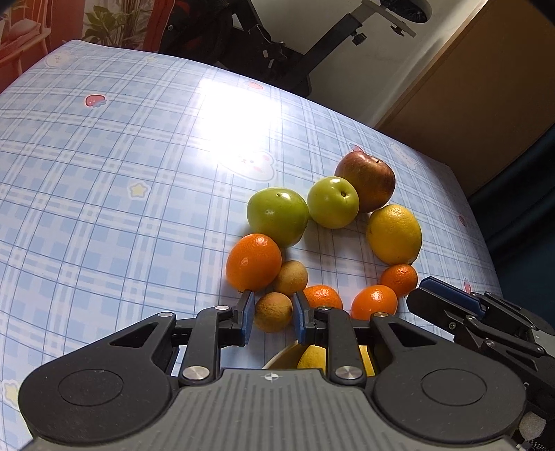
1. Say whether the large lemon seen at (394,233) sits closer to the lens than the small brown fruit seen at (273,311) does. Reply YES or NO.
NO
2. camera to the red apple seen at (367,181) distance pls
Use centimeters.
The red apple seen at (367,181) sits about 23.4 cm away.
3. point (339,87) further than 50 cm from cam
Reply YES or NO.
YES
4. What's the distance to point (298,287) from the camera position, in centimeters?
It's 18.0 cm away.
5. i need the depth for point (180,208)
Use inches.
I'd estimate 7.8 in.
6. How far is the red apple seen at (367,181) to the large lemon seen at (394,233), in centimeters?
Just about 5.6 cm.
